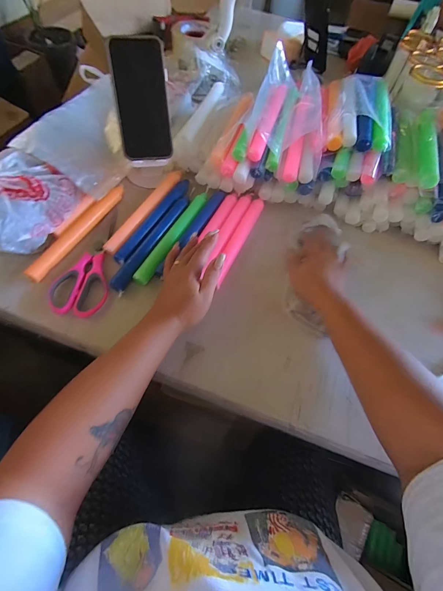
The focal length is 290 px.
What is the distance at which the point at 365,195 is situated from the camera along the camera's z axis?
485mm

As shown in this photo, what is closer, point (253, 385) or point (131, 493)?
point (253, 385)

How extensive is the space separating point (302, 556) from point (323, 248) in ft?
1.22

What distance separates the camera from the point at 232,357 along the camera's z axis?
0.40 m

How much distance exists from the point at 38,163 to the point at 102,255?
0.17 meters

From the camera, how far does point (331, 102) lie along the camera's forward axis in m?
0.54

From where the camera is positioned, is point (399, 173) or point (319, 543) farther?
point (399, 173)

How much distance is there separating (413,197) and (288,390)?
364 millimetres

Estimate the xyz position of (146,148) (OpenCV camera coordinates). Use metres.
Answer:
(-0.123, -0.243, 0.478)

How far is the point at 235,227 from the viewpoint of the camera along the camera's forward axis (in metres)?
0.49

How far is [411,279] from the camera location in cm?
46.4

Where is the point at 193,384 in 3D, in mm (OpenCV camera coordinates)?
(-37, 117, 380)

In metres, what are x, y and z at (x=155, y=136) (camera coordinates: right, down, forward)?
(-0.109, -0.261, 0.473)

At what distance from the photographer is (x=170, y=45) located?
32.13 inches

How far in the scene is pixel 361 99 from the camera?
50.6 centimetres

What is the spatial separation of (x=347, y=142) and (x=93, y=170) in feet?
1.39

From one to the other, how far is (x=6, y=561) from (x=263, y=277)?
39.0 cm

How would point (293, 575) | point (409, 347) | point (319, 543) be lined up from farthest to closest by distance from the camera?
point (409, 347) > point (319, 543) > point (293, 575)

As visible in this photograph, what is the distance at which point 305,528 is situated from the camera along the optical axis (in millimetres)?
248

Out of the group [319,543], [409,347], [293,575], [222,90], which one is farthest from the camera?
[222,90]

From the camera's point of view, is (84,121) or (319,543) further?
(84,121)

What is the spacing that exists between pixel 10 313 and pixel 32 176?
0.680ft

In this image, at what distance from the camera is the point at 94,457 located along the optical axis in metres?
0.28
